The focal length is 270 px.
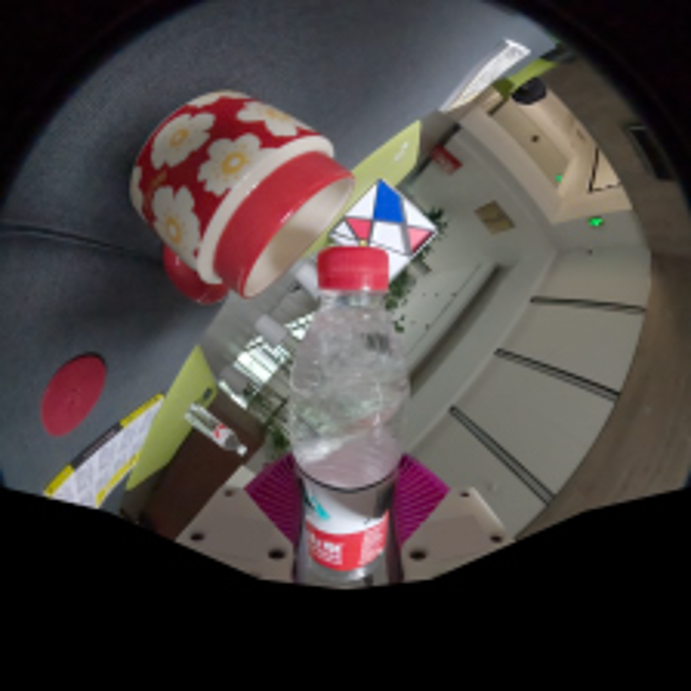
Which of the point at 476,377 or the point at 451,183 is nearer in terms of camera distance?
the point at 476,377

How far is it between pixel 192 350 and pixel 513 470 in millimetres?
3129

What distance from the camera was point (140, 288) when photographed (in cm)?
16.4

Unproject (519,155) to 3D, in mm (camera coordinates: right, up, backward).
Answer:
(3115, 3385, -3067)

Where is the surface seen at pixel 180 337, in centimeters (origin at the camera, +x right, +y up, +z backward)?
(-22.9, 1.0, -32.3)

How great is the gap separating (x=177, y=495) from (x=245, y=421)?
2870 mm

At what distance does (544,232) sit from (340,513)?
5644 millimetres

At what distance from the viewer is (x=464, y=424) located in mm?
3536

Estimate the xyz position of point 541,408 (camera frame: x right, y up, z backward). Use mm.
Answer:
(2352, -771, -2541)

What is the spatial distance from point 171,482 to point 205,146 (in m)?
6.394

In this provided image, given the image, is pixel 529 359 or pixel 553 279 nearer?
pixel 529 359

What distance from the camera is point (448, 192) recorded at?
4.954 meters

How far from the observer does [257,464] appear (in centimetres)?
411.6

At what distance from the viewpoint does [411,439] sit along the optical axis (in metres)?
4.290

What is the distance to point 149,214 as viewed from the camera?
0.083m

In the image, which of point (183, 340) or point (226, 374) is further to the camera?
point (226, 374)

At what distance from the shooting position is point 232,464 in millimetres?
4311

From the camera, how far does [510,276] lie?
191.50 inches

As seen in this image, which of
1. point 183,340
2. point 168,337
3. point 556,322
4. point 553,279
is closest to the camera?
point 168,337

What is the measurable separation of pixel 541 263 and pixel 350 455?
5.724m

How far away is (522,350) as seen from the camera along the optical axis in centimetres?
349.0

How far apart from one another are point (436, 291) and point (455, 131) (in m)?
4.803

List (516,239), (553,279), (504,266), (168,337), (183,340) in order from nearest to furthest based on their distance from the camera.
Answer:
(168,337), (183,340), (553,279), (516,239), (504,266)
